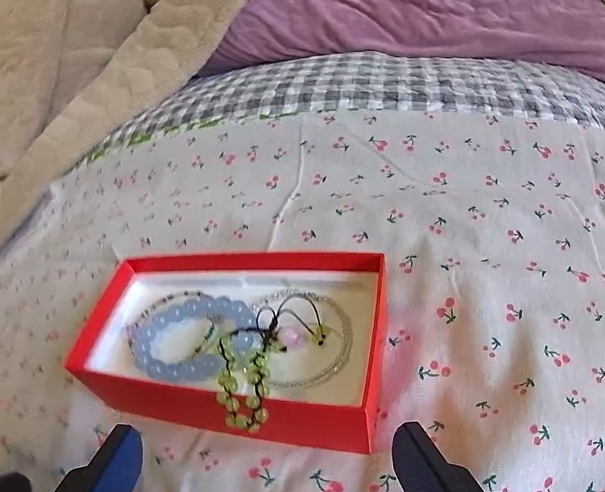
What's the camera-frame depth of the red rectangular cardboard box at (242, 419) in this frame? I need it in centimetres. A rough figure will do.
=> 15 centimetres.
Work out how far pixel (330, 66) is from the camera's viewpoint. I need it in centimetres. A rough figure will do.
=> 48 centimetres.
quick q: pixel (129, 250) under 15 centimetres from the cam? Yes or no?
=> No.
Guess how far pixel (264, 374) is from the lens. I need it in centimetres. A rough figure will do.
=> 16 centimetres.
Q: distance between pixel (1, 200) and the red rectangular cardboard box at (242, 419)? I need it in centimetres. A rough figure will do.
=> 66 centimetres.
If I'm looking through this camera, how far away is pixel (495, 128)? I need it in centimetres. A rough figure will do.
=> 32 centimetres.
